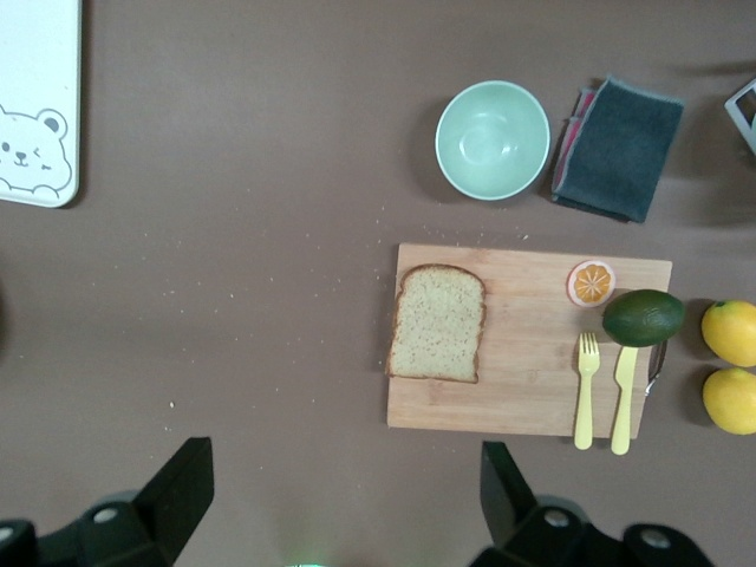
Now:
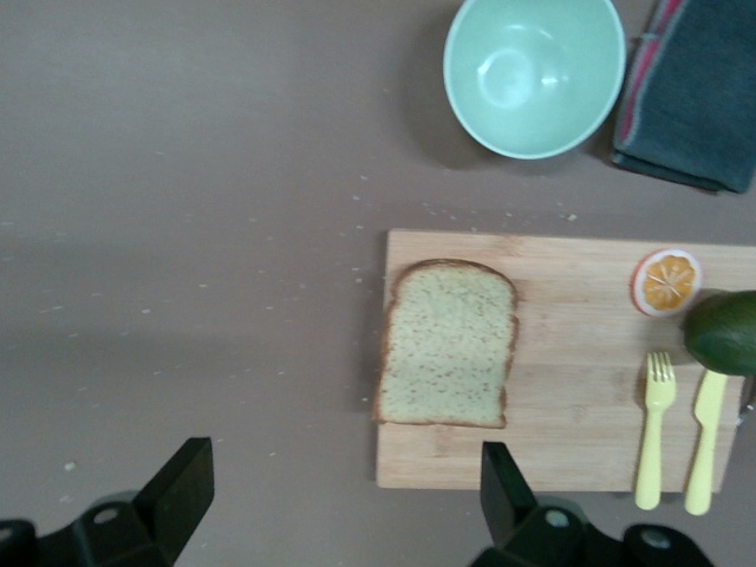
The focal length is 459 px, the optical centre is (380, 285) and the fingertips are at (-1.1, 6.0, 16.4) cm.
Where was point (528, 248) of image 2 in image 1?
[494, 258]
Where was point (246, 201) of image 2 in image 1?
[303, 222]
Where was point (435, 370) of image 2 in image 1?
[428, 339]
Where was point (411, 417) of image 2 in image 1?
[412, 373]
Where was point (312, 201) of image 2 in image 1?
[348, 223]
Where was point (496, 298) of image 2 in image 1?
[470, 291]
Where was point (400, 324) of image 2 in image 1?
[405, 307]
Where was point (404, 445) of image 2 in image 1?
[407, 395]
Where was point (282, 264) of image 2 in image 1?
[326, 265]
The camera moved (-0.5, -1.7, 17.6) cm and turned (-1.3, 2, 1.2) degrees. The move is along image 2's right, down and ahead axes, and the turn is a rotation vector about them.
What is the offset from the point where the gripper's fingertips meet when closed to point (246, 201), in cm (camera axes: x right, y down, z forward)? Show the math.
Same point in image 1: (303, 222)
Lens distortion: small
Corrected for the turn = (303, 222) rotated by (1.3, -2, -1.2) degrees = (285, 213)
Shift in x = 285 - 246 = 39 px
Pixels from centre = 285 - 380 = -95 px
Depth = (focal length * move right - pixels from centre * move ahead) / shift = (459 * (-0.5) - (-95) * 17.6) / 39 = (-229.5 - (-1672)) / 39 = 1442.5 / 39 = 37.0 cm
Right of the camera = (x - centre x) * depth / focal length = (246 - 380) * 37.0 / 459 = -10.8 cm
Down from the camera = (y - centre y) * depth / focal length = (201 - 285) * 37.0 / 459 = -6.8 cm
Offset = (right, down, depth) - fingertips = (-10.8, -6.8, 37.0) - (-1.1, 6.0, 16.4) = (-9.7, -12.8, 20.6) cm
Between the fingers? no
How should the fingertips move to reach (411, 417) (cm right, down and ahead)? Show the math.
Same point in image 1: (412, 373)
Lens distortion: small
Corrected for the turn = (412, 373) rotated by (1.3, -2, -1.2) degrees = (398, 362)
Shift in y = 362 - 417 = -55 px
Pixels from centre = 362 - 285 = 77 px
Depth = (focal length * move down - pixels from centre * move ahead) / shift = (459 * (-1.7) - 77 * 17.6) / (-55) = (-780.3 - 1355.2) / (-55) = -2135.5 / (-55) = 38.8 cm
Right of the camera = (x - centre x) * depth / focal length = (411 - 380) * 38.8 / 459 = 2.6 cm
Down from the camera = (y - centre y) * depth / focal length = (417 - 285) * 38.8 / 459 = 11.2 cm
Offset = (right, down, depth) - fingertips = (2.6, 11.2, 38.8) - (-1.1, 6.0, 16.4) = (3.7, 5.2, 22.4) cm
Between the fingers? no
